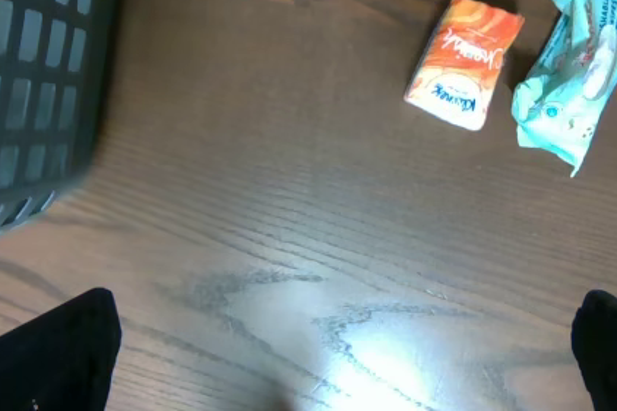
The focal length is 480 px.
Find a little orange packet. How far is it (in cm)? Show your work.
Location: (455, 75)
Edge pixels: (441, 117), (485, 4)
Size in pixels = sqrt((485 - 441)^2 + (117 - 4)^2) = 121 px
Real size: about 7.2 cm
Distance = focal length * real size / size in pixels = 480 * 7.2 / 121 = 28.6 cm
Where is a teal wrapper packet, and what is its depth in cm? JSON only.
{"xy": [608, 3], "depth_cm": 27.1}
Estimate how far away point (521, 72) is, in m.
0.315
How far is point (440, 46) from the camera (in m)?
0.287
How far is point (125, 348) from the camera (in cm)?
34.6
